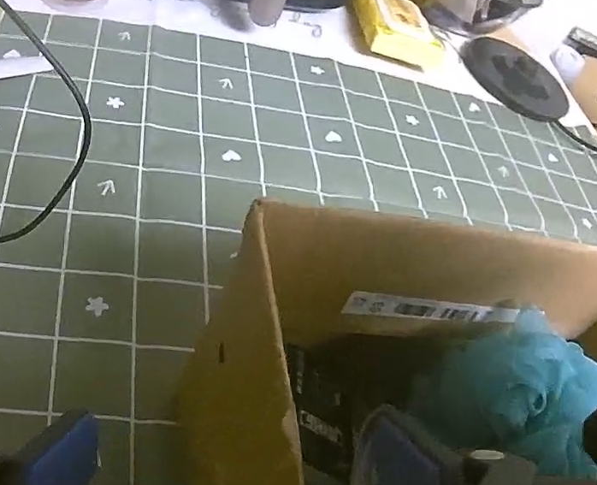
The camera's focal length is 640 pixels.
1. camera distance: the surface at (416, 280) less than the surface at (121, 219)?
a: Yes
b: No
a
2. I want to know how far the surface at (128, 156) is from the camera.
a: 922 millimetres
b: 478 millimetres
b
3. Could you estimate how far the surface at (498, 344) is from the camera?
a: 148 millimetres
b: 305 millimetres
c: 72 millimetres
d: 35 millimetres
b
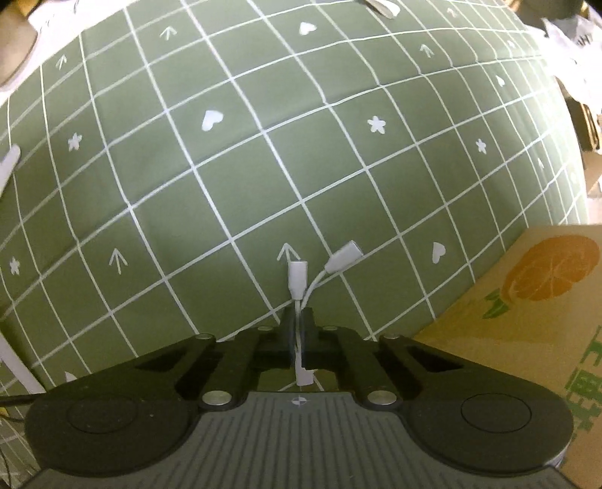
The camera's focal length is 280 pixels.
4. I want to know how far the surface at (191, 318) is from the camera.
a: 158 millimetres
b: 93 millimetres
a
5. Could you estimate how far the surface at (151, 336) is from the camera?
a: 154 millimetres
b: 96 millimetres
a
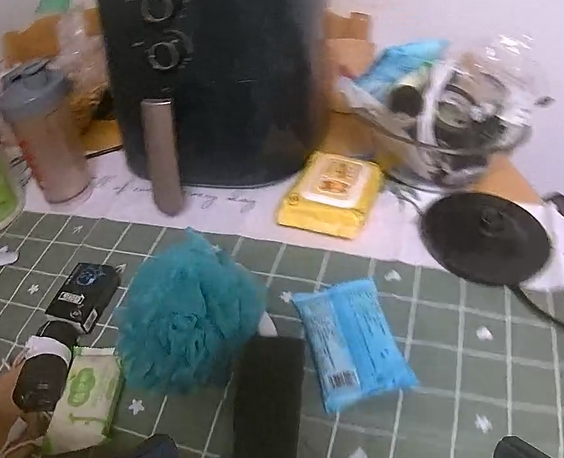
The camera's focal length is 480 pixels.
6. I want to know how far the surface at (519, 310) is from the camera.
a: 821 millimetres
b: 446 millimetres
b
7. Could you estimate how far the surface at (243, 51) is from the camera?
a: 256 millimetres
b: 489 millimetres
b
